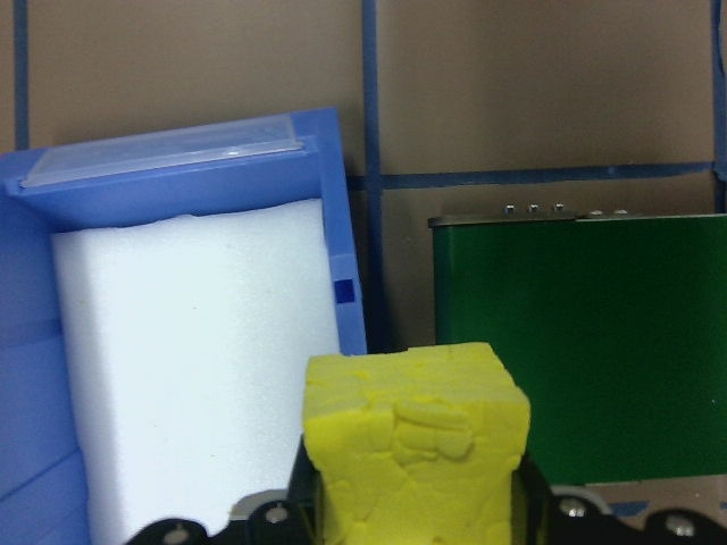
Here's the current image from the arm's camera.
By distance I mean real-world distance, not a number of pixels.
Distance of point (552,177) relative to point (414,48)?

12.9 cm.

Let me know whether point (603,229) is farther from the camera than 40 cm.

Nope.

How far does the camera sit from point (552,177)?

35.9 cm.

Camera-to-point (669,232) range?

29.2 cm.

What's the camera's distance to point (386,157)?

35.8 cm.

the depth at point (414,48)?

35.7 cm.

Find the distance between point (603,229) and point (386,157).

14.6 cm.

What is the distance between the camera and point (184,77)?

35.7 cm.

